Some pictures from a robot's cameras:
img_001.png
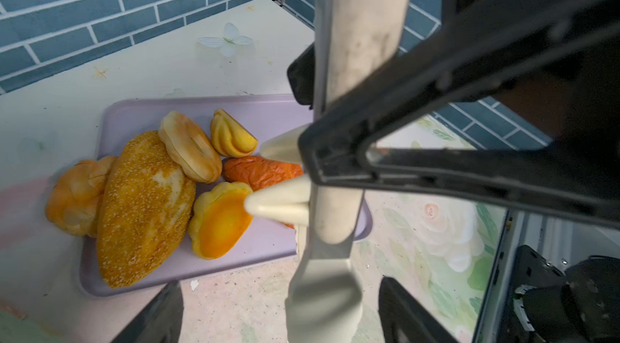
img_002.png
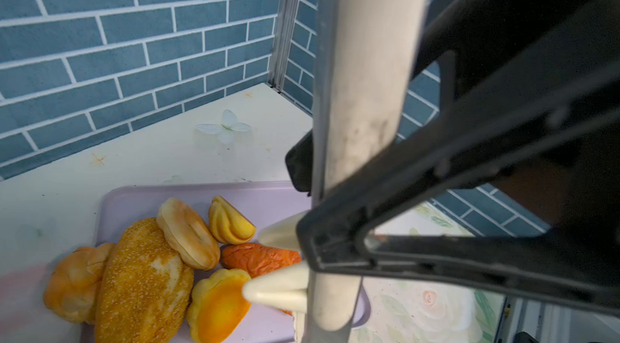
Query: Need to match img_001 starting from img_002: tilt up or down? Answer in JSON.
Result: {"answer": "down"}
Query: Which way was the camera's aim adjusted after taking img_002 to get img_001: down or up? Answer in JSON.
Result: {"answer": "down"}
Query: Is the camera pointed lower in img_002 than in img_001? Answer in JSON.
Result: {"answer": "no"}
